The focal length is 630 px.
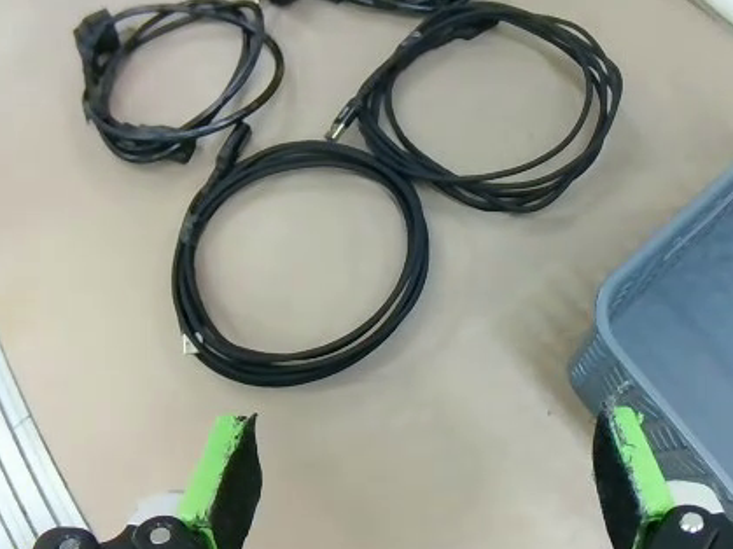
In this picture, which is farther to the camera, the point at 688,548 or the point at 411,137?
the point at 411,137

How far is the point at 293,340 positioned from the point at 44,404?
7.29 inches

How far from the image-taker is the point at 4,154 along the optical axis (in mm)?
466

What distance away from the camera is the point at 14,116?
47.7cm

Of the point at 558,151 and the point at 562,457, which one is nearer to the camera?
the point at 562,457

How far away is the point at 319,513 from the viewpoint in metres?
0.357

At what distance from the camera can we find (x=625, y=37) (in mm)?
436

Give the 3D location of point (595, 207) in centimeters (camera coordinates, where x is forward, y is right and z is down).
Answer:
(39.7, 15.0, -4.4)

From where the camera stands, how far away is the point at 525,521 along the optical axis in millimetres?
342

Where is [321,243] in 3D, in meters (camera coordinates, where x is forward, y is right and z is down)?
(0.409, -0.030, -0.020)

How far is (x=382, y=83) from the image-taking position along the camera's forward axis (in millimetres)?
432

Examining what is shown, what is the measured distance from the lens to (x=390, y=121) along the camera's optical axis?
0.423 meters

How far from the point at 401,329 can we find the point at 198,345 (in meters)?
0.126

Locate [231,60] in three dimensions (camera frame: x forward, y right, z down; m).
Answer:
(0.466, -0.107, -0.164)

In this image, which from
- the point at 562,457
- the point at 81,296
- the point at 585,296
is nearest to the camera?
the point at 562,457

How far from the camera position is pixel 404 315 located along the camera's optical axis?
1.236ft

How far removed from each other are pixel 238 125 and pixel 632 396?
308 mm

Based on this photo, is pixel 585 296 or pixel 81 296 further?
pixel 81 296

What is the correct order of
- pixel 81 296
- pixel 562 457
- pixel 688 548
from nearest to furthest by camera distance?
pixel 688 548, pixel 562 457, pixel 81 296

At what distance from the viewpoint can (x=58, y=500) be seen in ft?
1.677

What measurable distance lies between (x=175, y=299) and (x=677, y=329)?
12.52 inches

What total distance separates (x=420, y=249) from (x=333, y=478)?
148 millimetres

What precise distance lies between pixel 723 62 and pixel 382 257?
310 millimetres
